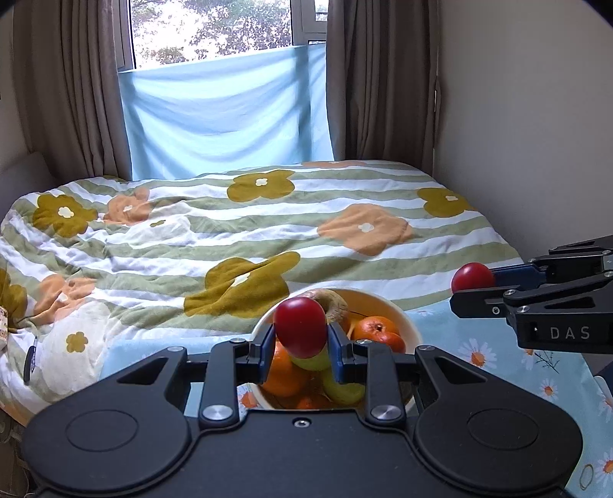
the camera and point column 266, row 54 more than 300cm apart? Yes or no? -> no
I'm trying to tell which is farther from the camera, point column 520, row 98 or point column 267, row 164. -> point column 267, row 164
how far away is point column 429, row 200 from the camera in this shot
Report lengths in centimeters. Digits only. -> 97.1
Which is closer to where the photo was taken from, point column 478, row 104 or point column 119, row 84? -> point column 478, row 104
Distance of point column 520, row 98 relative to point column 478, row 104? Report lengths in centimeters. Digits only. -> 24.8
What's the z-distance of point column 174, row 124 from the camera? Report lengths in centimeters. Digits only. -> 127.1
